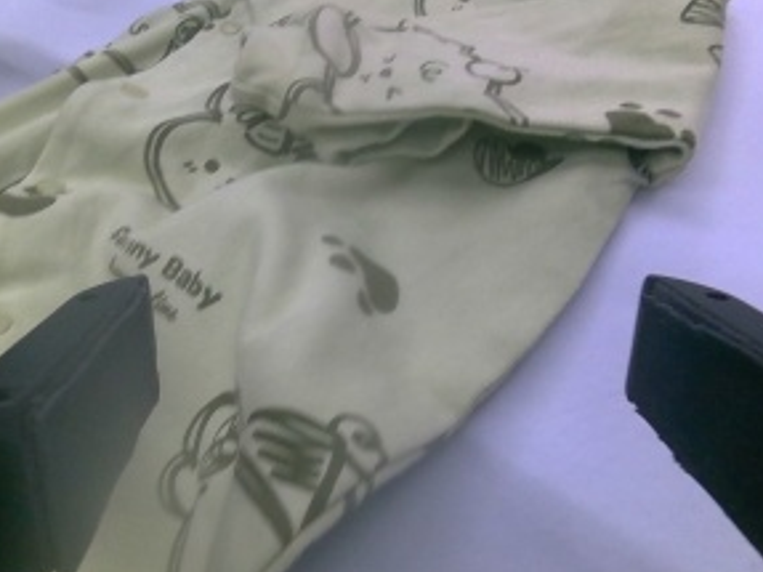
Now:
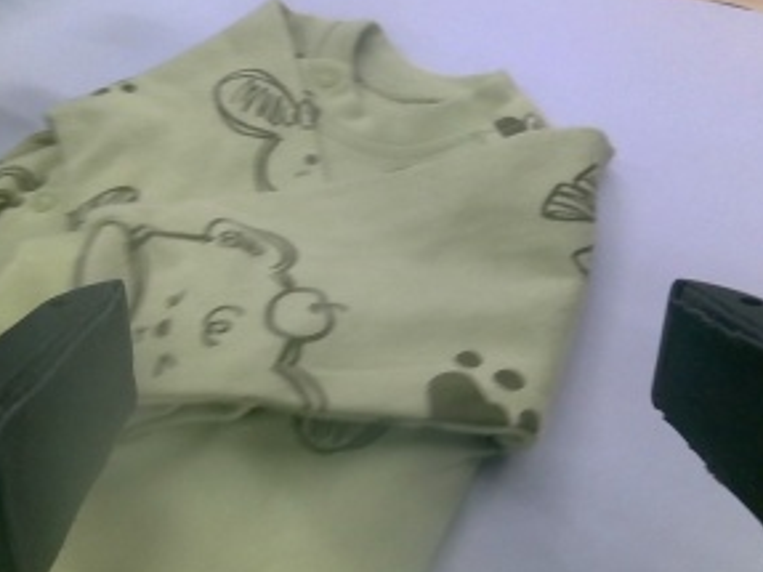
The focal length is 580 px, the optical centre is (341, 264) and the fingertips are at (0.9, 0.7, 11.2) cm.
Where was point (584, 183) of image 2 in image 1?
out of view
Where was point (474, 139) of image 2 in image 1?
out of view
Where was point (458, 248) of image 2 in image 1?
[608, 47]
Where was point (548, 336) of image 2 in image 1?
[695, 95]
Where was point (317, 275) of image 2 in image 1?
[495, 57]
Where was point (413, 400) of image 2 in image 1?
[596, 119]
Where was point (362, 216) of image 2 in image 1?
[521, 28]
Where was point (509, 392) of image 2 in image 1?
[670, 119]
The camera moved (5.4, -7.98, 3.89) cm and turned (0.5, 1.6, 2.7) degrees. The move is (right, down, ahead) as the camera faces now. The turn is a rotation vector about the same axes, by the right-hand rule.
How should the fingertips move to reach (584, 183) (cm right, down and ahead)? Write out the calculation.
Same point in image 1: out of view, so can't triangulate
Estimated depth: about 18.1 cm
Right of the camera = (x - centre x) * depth / focal length = (584 - 341) * 18.1 / 580 = 7.6 cm
Down from the camera = (y - centre y) * depth / focal length = (183 - 264) * 18.1 / 580 = -2.5 cm
Offset = (right, down, depth) - fingertips = (7.6, -2.5, 18.1) - (0.9, 0.7, 11.2) = (6.7, -3.2, 6.9) cm
Is that point where the fingertips would close? no
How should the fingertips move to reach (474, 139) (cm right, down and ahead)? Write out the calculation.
Same point in image 1: out of view, so can't triangulate
Estimated depth: about 21.6 cm
Right of the camera = (x - centre x) * depth / focal length = (474 - 341) * 21.6 / 580 = 5.0 cm
Down from the camera = (y - centre y) * depth / focal length = (139 - 264) * 21.6 / 580 = -4.7 cm
Offset = (right, down, depth) - fingertips = (5.0, -4.7, 21.6) - (0.9, 0.7, 11.2) = (4.1, -5.4, 10.4) cm
Is that point where the fingertips would close? no
